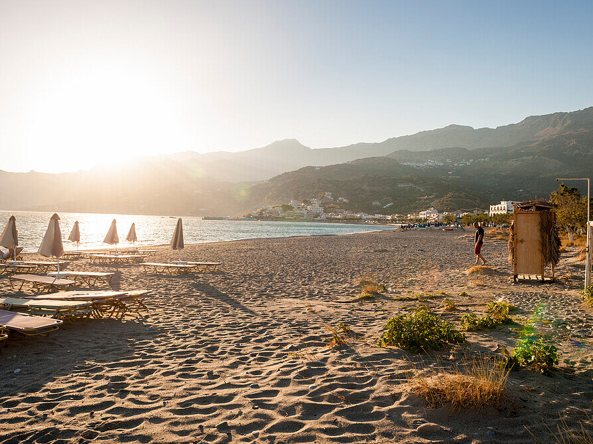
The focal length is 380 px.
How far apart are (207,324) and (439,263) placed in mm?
11901

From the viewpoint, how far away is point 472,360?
437 cm

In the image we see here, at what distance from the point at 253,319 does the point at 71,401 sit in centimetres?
366

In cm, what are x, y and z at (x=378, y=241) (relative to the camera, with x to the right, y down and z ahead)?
(766, 186, 3445)

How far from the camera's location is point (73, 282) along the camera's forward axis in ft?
33.1

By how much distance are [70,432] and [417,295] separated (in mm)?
7274

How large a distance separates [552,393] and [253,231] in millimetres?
64035

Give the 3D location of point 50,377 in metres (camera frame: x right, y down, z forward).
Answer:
(-2.82, 1.81, 4.54)

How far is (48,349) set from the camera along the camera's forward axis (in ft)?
18.4

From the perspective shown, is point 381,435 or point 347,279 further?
point 347,279

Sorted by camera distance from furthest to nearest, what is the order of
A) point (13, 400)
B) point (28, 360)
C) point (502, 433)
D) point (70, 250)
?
point (70, 250)
point (28, 360)
point (13, 400)
point (502, 433)

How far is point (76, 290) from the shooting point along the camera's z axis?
1006cm

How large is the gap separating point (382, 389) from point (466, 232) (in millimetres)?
54755

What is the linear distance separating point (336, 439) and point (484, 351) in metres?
2.72

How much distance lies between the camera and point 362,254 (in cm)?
2123

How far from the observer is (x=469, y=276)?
11.8 metres

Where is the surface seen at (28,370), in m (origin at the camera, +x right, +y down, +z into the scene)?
(-3.22, 1.81, 4.80)

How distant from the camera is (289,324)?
6.69 meters

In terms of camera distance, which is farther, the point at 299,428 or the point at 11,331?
the point at 11,331

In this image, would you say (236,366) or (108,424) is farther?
(236,366)

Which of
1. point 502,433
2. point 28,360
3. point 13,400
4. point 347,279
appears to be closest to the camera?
point 502,433

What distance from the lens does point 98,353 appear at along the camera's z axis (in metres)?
5.42

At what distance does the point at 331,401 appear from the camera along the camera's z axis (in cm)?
362
